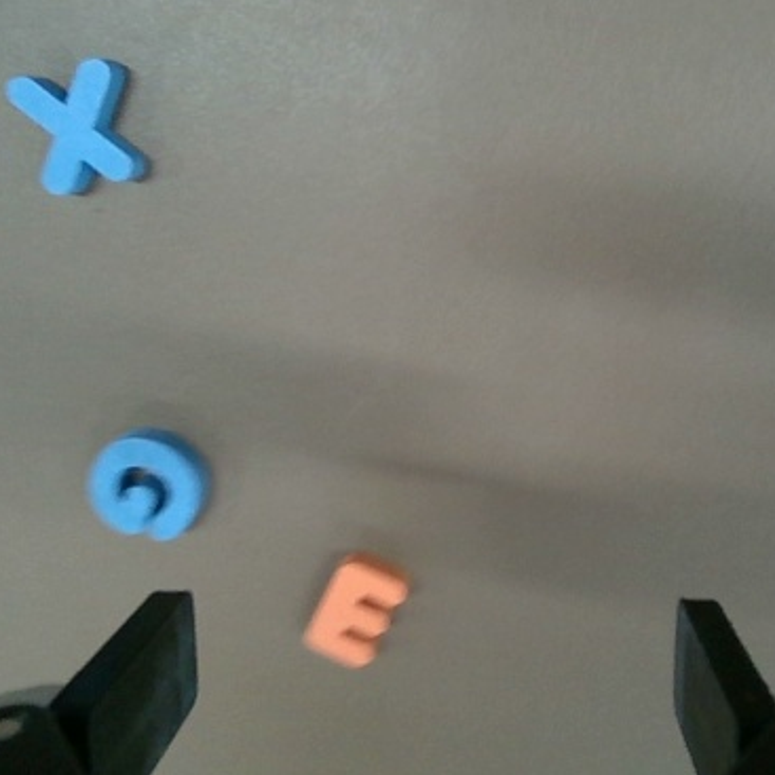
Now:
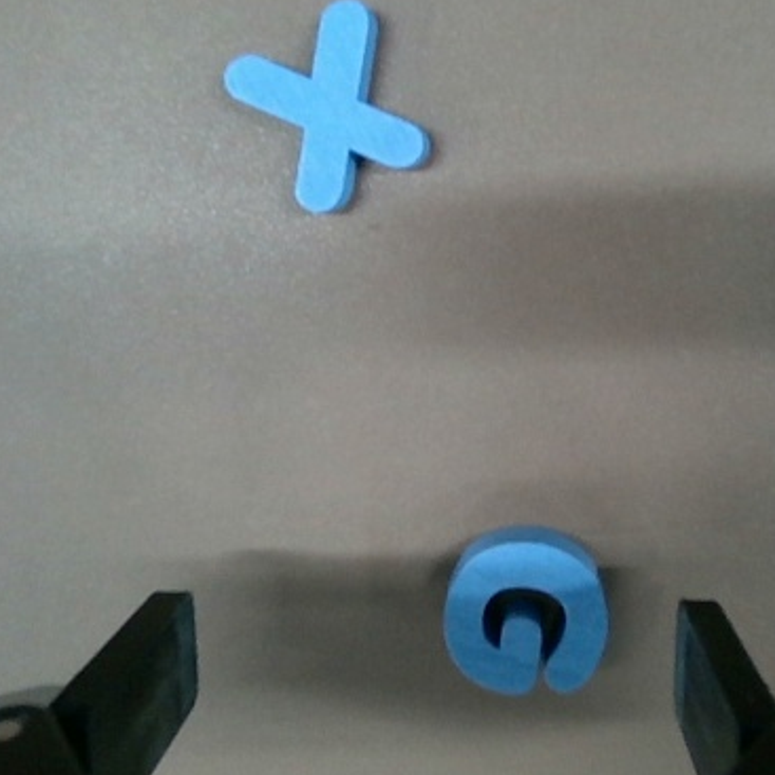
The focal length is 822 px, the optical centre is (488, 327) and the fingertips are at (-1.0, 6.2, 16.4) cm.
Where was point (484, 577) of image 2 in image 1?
[121, 456]
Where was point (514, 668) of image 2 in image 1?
[130, 517]
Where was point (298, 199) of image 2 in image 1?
[42, 183]
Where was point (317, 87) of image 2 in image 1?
[68, 112]
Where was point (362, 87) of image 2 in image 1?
[101, 119]
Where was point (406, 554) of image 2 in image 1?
[78, 428]
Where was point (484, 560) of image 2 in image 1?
[123, 446]
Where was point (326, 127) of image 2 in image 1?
[69, 140]
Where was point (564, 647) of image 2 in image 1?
[166, 512]
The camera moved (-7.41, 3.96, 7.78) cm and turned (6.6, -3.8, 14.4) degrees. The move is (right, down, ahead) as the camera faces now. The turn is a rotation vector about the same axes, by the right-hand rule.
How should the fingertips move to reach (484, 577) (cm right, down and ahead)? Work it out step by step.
In image 1: (121, 456)
Lens distortion: small
Corrected for the turn = (121, 456) rotated by (-6.6, 3.8, -14.4) degrees = (229, 632)
Parallax in x = 229 − 484 = -255 px
Pixels from centre = 229 − 488 = -259 px
Depth = (focal length × move right − pixels from centre × move ahead) ÷ parallax = (822 × (-7.41) − (-259) × 7.78) ÷ (-255) = (-6091.02 − (-2015.02)) ÷ (-255) = -4076 ÷ (-255) = 16.0 cm
Right of the camera = (x − centre x) × depth ÷ focal length = (484 − 488) × 16.0 ÷ 822 = -0.1 cm
Down from the camera = (y − centre y) × depth ÷ focal length = (577 − 327) × 16.0 ÷ 822 = 4.9 cm
From the fingertips = (right, down, depth) − fingertips = (-0.1, 4.9, 16.0) − (-1.0, 6.2, 16.4) = (0.9, -1.3, -0.4) cm
Between the fingers? maybe
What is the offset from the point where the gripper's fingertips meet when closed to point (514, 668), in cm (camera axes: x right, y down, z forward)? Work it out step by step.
In image 1: (130, 517)
Lens distortion: small
Corrected for the turn = (130, 517) rotated by (-6.6, 3.8, -14.4) degrees = (251, 692)
Parallax in x = 251 − 514 = -263 px
Pixels from centre = 251 − 488 = -237 px
Depth = (focal length × move right − pixels from centre × move ahead) ÷ parallax = (822 × (-7.41) − (-237) × 7.78) ÷ (-263) = (-6091.02 − (-1843.86)) ÷ (-263) = -4247.16 ÷ (-263) = 16.1 cm
Right of the camera = (x − centre x) × depth ÷ focal length = (514 − 488) × 16.1 ÷ 822 = 0.5 cm
Down from the camera = (y − centre y) × depth ÷ focal length = (668 − 327) × 16.1 ÷ 822 = 6.7 cm
From the fingertips = (right, down, depth) − fingertips = (0.5, 6.7, 16.1) − (-1.0, 6.2, 16.4) = (1.5, 0.5, -0.3) cm
Between the fingers? yes
